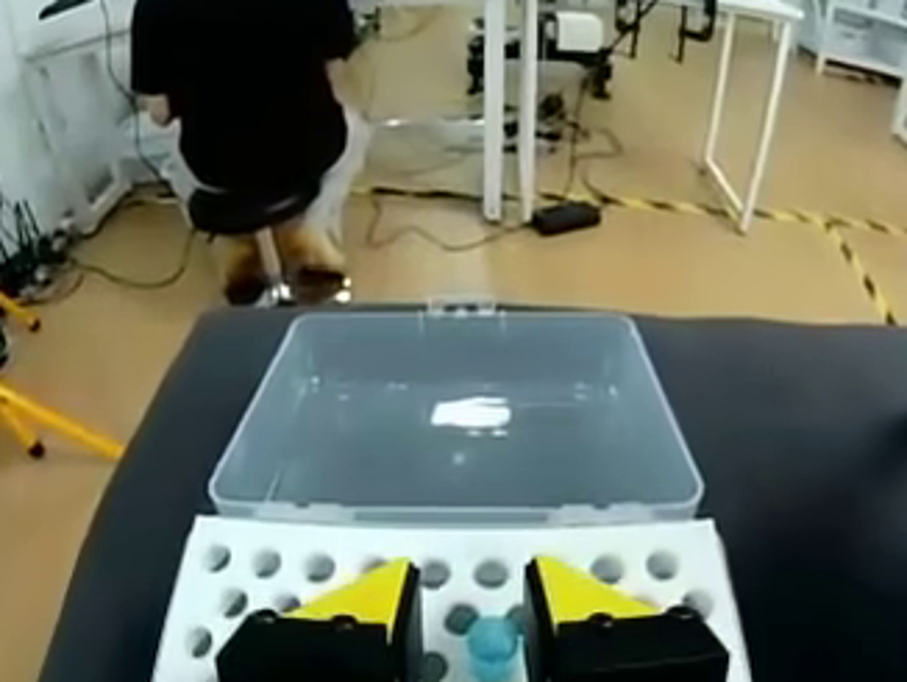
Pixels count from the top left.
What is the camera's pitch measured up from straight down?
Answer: 47°
